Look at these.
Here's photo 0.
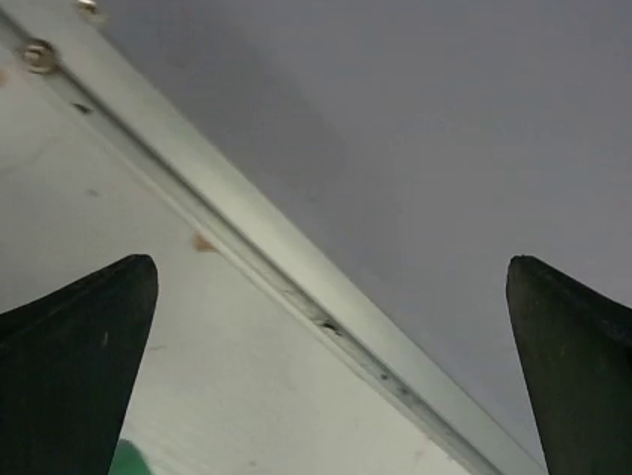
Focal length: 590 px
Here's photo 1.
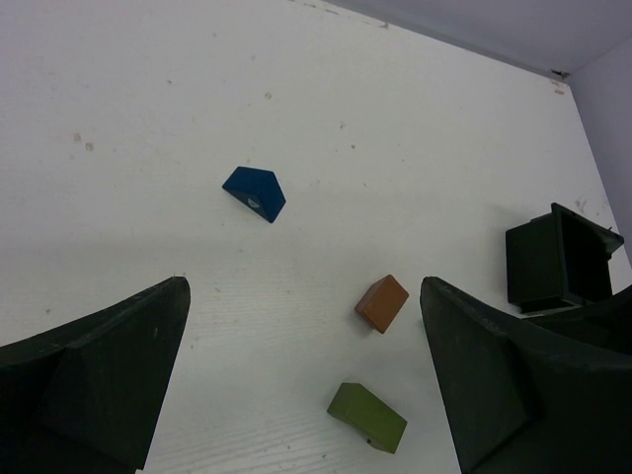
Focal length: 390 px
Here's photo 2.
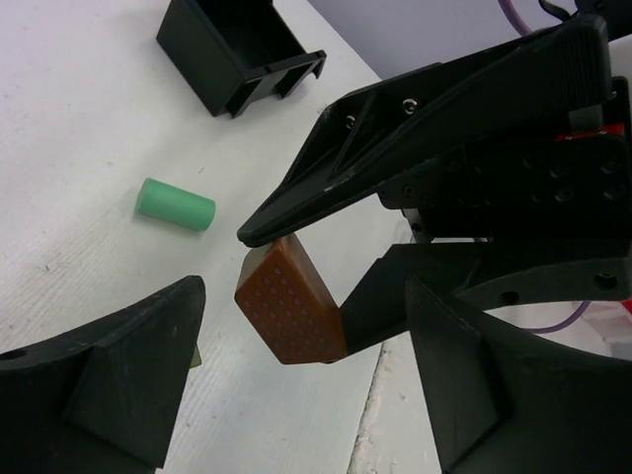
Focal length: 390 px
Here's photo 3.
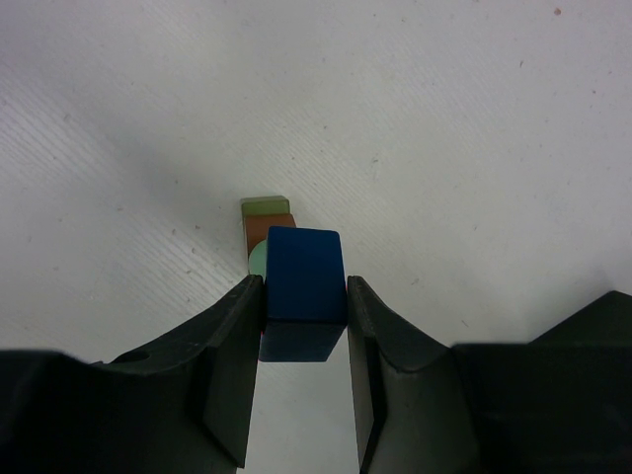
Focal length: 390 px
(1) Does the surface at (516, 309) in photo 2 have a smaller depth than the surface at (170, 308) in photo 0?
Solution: no
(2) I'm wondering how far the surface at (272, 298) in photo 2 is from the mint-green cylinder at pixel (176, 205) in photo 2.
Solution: approx. 8.4 inches
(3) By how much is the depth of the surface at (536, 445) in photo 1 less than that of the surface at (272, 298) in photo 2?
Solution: 2.8 inches
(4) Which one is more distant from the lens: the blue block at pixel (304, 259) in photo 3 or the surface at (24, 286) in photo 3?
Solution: the surface at (24, 286) in photo 3
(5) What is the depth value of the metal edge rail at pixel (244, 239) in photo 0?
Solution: approx. 9.4 inches
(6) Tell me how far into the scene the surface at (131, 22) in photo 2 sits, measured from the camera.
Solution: approx. 15.6 inches
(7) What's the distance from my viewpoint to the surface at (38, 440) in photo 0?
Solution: approx. 4.0 inches
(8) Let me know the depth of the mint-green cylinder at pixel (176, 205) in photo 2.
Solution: approx. 12.7 inches
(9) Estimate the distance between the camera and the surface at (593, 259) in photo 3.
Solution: approx. 13.7 inches
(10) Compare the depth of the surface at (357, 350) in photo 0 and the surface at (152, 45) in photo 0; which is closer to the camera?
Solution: the surface at (152, 45) in photo 0
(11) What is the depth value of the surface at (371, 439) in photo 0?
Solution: approx. 10.6 inches
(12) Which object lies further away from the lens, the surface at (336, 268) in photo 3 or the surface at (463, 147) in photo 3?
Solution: the surface at (463, 147) in photo 3
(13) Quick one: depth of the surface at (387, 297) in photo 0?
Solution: approx. 11.0 inches
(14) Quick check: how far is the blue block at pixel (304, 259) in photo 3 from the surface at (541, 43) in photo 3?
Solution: approx. 11.0 inches
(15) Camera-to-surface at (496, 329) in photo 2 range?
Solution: approx. 3.6 inches
